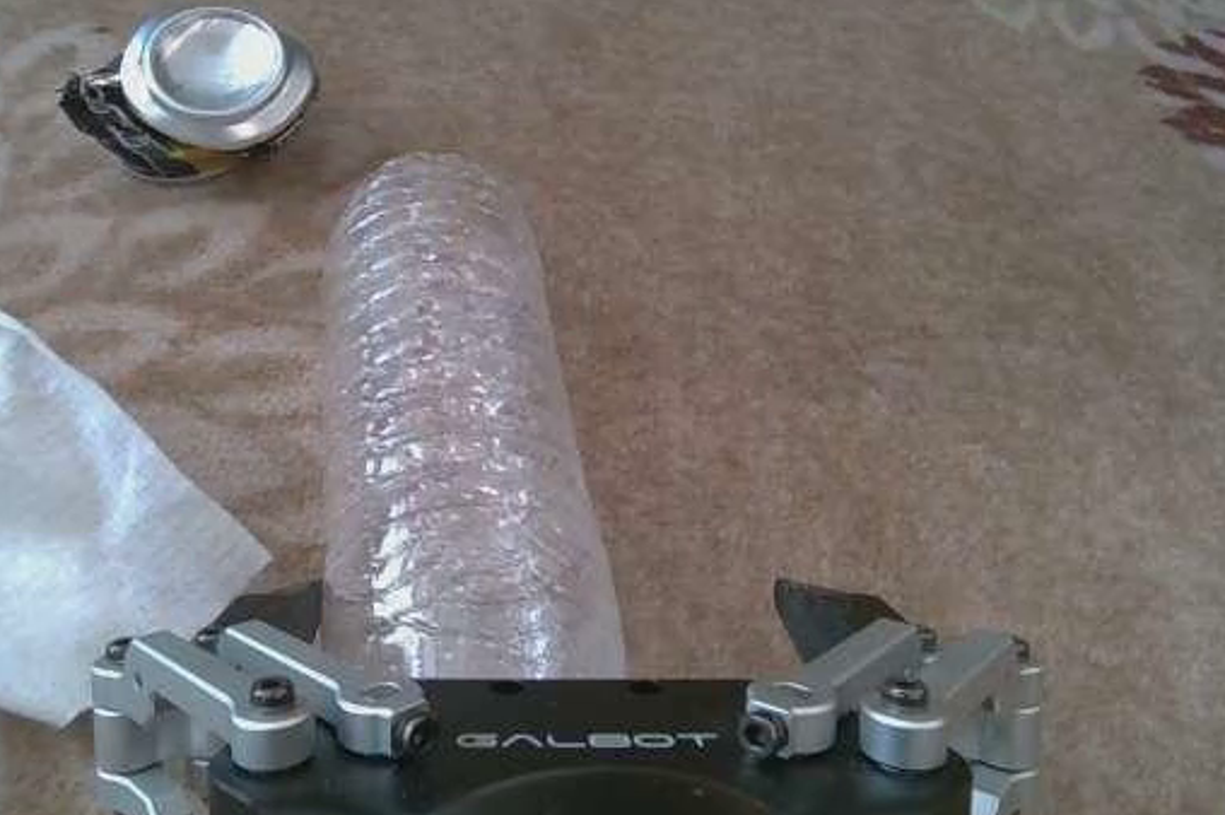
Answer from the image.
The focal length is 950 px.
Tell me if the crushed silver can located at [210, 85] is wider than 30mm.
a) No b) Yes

b

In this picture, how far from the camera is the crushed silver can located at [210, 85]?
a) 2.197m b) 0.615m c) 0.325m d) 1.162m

c

